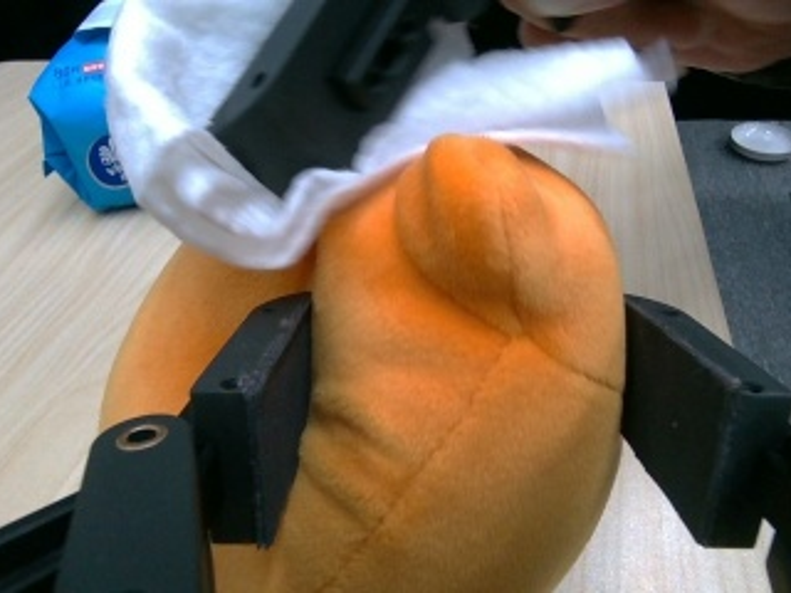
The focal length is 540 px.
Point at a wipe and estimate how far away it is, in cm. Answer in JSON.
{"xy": [67, 95], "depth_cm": 26.3}
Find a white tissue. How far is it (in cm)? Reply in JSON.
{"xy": [517, 95], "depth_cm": 10.3}
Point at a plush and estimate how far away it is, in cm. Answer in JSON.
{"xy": [456, 273], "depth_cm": 7.8}
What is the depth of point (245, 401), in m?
0.064
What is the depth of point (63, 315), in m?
0.247
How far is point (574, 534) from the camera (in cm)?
8.2
